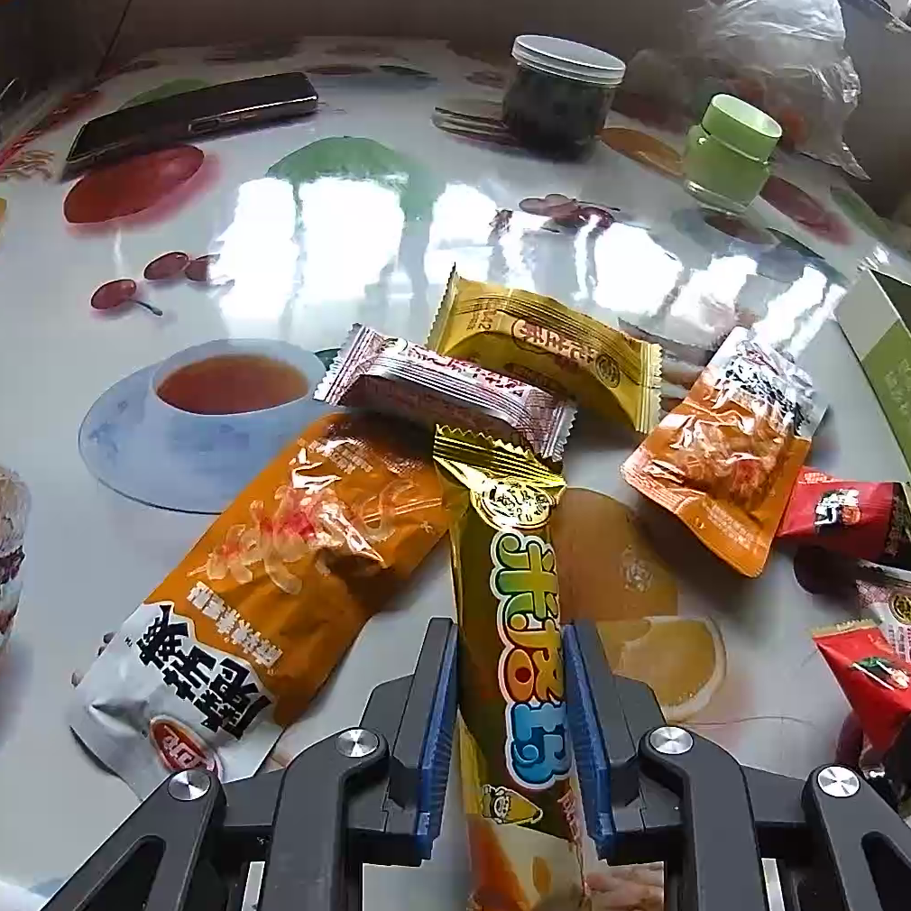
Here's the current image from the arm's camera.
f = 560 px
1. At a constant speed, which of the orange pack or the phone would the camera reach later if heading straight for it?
the phone
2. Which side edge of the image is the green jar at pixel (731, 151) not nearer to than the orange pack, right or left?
left
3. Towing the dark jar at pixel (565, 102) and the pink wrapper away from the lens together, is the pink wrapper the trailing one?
yes
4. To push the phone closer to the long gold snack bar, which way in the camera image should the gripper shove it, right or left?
right
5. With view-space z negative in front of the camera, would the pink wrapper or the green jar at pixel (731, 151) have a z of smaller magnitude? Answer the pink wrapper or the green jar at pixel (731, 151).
the pink wrapper
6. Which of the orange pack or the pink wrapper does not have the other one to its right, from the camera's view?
the pink wrapper
